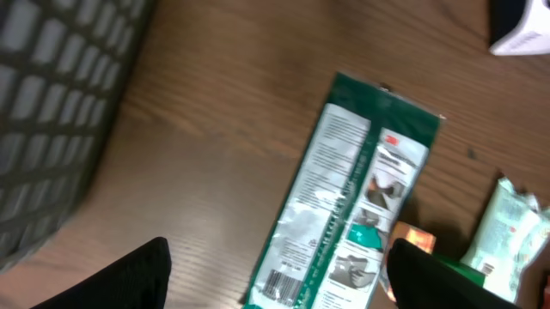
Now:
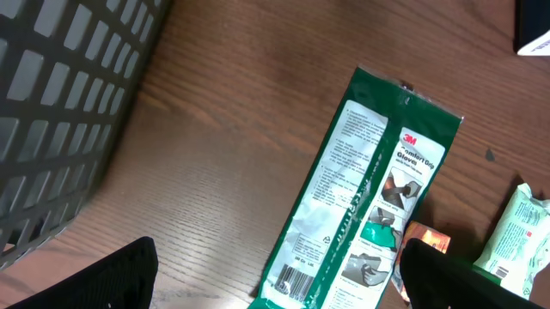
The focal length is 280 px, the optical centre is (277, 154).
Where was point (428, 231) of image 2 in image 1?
[412, 231]
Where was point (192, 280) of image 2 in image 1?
[179, 289]
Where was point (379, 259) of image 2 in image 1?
[366, 260]
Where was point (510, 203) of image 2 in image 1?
[493, 200]
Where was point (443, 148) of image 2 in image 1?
[424, 148]
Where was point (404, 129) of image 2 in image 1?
[385, 130]
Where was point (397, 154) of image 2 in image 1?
[379, 155]
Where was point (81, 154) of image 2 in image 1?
[60, 166]
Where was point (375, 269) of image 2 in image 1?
[362, 270]
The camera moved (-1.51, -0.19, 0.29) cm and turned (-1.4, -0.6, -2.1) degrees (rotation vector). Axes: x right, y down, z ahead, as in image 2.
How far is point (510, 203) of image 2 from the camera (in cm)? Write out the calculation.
Same point in image 1: (493, 200)
Lens distortion: small
Corrected for the turn = (493, 200) rotated by (1.4, 0.6, 2.1) degrees = (495, 201)
Disparity in x = 495 − 510 = -15 px
Pixels from centre = 495 − 277 = 218 px
Depth = (focal length × move right − pixels from centre × move ahead) / disparity = (280 × (-1.51) − 218 × 0.29) / (-15) = (-422.8 − 63.22) / (-15) = -486.02 / (-15) = 32.4 cm
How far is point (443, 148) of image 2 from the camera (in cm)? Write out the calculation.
Same point in image 1: (424, 148)
Lens distortion: small
Corrected for the turn = (424, 148) rotated by (1.4, 0.6, 2.1) degrees = (428, 147)
Disparity in x = 428 − 443 = -15 px
Pixels from centre = 428 − 277 = 151 px
Depth = (focal length × move right − pixels from centre × move ahead) / disparity = (280 × (-1.51) − 151 × 0.29) / (-15) = (-422.8 − 43.79) / (-15) = -466.59 / (-15) = 31.1 cm
